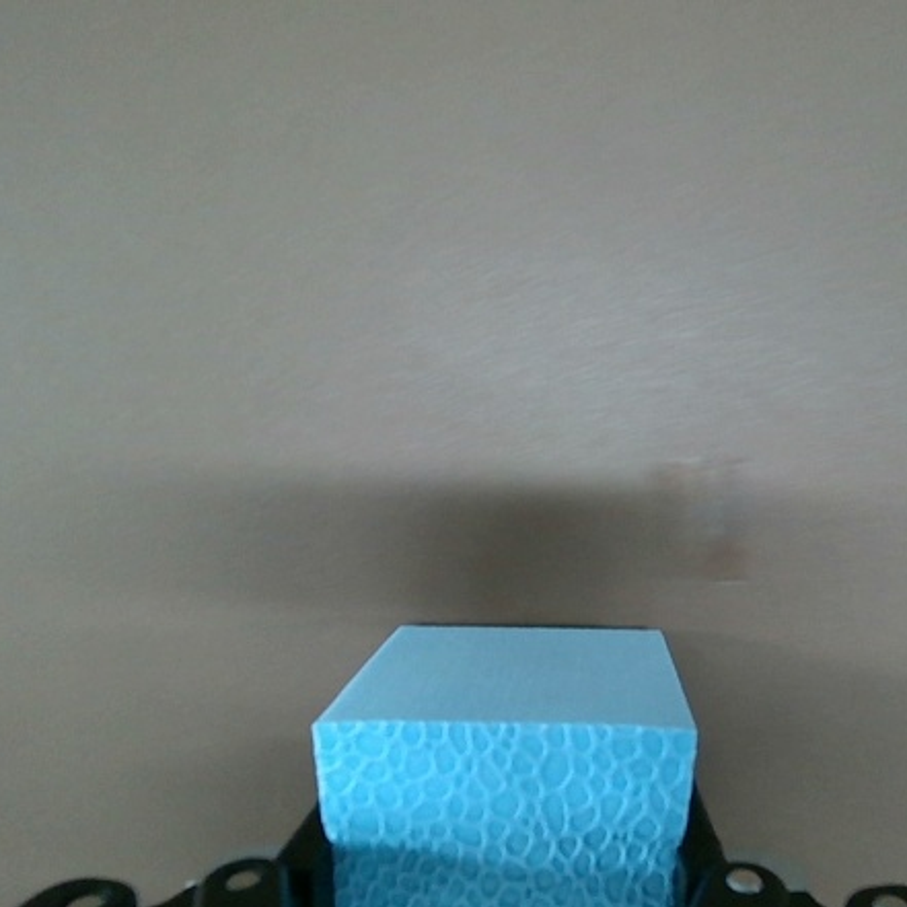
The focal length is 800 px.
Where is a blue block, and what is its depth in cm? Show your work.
Location: (506, 766)
Edge pixels: (321, 807), (685, 807)
Apparent size = 685 - 321 = 364 px
Physical size ≈ 5.9 cm
Depth = focal length × physical size / apparent size = 800 × 5.9 / 364 = 13.0 cm
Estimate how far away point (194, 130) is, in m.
0.188
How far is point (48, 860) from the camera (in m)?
0.202
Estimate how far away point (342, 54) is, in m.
0.187
